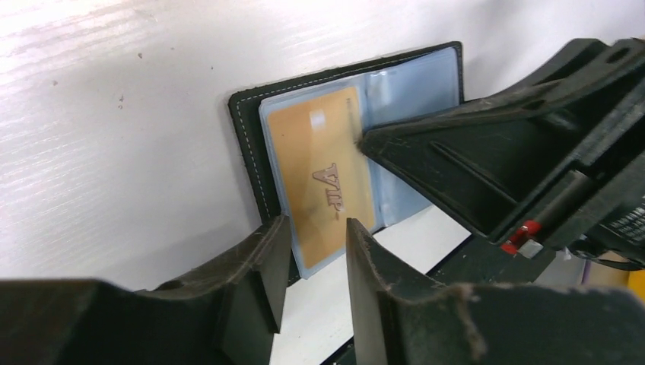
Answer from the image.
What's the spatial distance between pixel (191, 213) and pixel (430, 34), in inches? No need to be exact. 7 in
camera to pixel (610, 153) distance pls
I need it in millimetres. 135 mm
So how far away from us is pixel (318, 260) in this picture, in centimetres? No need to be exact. 18 cm
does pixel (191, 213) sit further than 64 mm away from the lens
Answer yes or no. Yes
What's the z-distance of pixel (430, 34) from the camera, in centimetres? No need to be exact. 20 cm
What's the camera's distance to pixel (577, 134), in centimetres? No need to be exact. 14 cm
